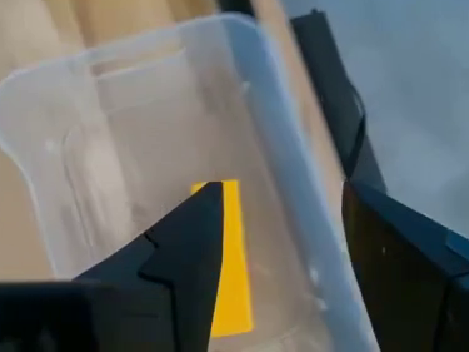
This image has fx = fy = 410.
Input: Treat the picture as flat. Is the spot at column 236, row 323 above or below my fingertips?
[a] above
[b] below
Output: [b]
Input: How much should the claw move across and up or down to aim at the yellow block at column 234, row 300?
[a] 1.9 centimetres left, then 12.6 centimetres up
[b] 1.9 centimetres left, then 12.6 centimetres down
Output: [b]
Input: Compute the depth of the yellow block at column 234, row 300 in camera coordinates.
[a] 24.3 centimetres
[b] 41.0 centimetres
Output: [a]
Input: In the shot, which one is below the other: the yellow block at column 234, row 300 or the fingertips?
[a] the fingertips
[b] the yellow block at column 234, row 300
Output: [b]
